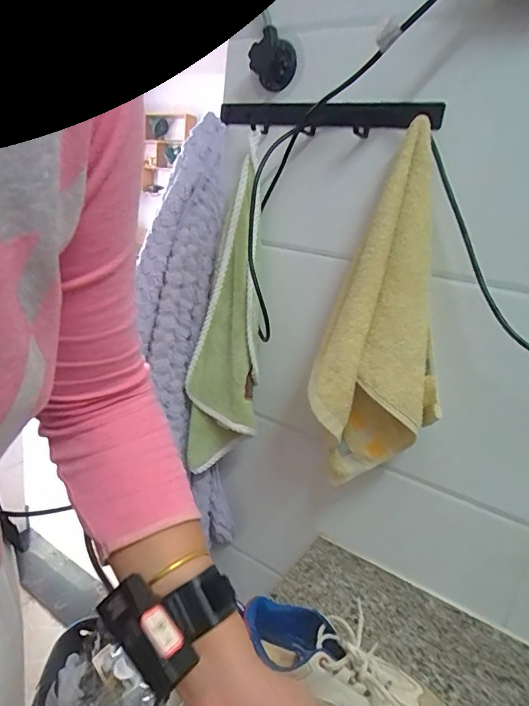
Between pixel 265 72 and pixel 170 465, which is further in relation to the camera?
pixel 265 72

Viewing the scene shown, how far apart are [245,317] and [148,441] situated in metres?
0.38

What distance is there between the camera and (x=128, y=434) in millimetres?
353

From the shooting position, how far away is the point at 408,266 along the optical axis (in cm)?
54.9

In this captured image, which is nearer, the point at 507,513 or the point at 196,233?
the point at 507,513

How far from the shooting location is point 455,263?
1.887 ft

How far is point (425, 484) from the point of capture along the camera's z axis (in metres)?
0.68

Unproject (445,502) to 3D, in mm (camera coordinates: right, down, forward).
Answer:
(270, 223, 678)

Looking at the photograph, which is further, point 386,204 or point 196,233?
point 196,233

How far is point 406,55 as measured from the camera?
62.7 centimetres

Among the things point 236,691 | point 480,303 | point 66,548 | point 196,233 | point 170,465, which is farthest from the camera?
point 66,548

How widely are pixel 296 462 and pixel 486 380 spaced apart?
1.166 ft

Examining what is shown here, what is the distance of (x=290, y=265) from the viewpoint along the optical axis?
818mm

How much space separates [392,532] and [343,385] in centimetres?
33.5

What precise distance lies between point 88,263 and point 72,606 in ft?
5.19

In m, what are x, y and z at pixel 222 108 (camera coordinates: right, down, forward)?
(-0.070, -0.407, 0.757)

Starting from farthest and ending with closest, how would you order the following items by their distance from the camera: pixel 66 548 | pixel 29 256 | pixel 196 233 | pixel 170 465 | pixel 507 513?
pixel 66 548
pixel 196 233
pixel 507 513
pixel 170 465
pixel 29 256

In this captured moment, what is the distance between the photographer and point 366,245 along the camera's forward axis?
0.57 metres

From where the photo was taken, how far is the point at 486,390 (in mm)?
597

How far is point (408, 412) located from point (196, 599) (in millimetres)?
337

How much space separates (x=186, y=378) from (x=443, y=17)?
2.047ft

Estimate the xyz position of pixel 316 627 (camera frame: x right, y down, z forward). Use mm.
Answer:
(58, 302, 500)

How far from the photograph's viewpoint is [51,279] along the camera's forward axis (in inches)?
9.21
